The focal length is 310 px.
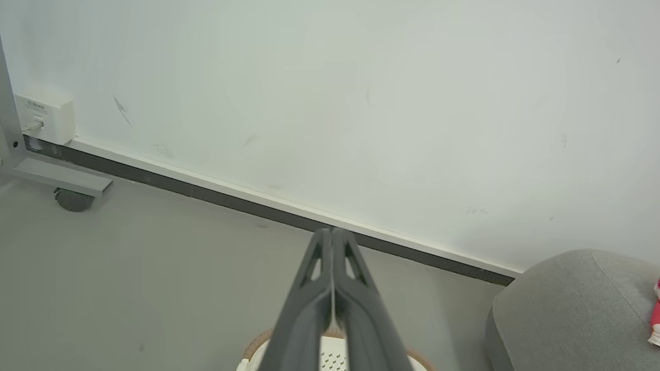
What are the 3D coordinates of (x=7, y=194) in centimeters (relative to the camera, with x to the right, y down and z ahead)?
(-64.9, 1.5, 58.6)

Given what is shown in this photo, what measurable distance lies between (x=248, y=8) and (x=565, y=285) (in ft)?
2.37

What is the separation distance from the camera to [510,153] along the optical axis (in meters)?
0.68

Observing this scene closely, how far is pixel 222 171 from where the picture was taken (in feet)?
2.38

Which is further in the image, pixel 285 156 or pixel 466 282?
pixel 466 282

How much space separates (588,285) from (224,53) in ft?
2.45

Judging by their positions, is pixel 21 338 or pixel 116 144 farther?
pixel 116 144

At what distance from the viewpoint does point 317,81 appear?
61.3 cm

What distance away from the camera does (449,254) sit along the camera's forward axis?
837 mm

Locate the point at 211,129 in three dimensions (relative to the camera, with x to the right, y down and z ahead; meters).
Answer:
(-0.253, -0.118, 0.670)

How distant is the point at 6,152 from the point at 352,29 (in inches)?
26.13

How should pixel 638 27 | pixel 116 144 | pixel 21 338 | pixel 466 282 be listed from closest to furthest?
pixel 21 338 < pixel 638 27 < pixel 116 144 < pixel 466 282

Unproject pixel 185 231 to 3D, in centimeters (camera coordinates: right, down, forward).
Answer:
(-32.0, 10.1, 67.6)

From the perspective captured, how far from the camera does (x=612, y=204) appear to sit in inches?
29.24

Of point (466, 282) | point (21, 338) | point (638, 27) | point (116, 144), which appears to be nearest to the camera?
point (21, 338)

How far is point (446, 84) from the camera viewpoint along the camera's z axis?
609 millimetres

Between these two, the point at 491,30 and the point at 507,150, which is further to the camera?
the point at 507,150

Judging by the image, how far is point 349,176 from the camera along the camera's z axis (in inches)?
28.55

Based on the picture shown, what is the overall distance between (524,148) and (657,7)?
30.6cm

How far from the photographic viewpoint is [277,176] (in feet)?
2.40

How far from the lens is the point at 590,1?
0.53 m

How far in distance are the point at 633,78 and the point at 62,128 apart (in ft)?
3.72

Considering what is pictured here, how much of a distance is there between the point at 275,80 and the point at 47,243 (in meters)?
0.52
